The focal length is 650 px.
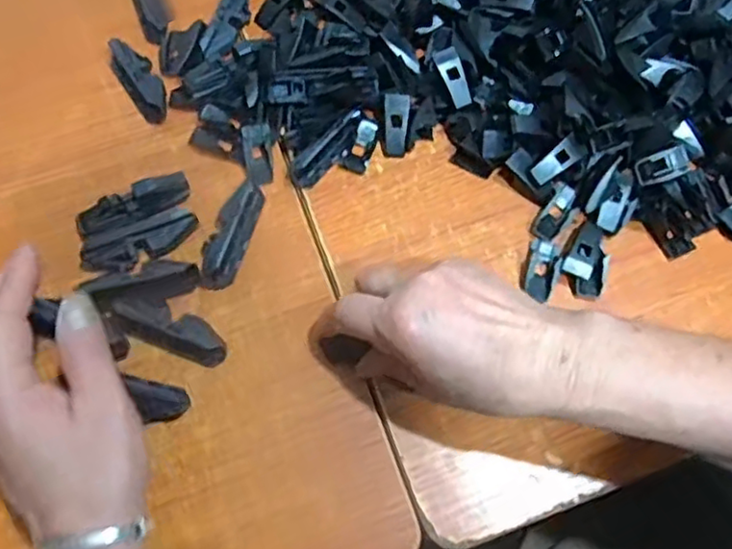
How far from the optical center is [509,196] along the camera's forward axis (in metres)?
0.442

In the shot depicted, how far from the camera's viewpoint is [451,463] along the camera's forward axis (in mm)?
367

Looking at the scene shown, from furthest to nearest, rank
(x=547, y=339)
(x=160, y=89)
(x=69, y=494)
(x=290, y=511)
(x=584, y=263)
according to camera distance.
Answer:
(x=160, y=89) → (x=584, y=263) → (x=290, y=511) → (x=547, y=339) → (x=69, y=494)

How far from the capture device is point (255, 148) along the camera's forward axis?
447 millimetres

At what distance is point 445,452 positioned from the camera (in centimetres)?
37.0

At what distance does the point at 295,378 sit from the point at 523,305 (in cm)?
14.5

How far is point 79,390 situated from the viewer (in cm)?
30.2

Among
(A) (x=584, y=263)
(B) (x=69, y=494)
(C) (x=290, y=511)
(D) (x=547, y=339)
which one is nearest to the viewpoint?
(B) (x=69, y=494)

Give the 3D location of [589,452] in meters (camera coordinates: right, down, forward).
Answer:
(0.126, 0.100, 0.367)

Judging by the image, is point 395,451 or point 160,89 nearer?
point 395,451

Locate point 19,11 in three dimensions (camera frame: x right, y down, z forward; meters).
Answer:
(-0.274, -0.209, 0.518)

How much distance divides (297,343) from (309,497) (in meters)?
0.090

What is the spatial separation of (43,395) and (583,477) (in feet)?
0.934

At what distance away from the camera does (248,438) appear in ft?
1.237

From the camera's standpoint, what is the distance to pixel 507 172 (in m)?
0.442

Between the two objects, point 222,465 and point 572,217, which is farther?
point 572,217

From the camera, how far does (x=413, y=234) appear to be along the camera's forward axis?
16.84 inches

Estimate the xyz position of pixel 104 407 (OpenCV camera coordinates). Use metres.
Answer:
(-0.121, 0.061, 0.302)

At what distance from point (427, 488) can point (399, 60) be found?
289 millimetres

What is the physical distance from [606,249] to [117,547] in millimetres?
327

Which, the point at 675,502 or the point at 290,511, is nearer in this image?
the point at 290,511

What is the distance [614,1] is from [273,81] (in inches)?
9.38

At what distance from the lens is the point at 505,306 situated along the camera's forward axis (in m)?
0.323
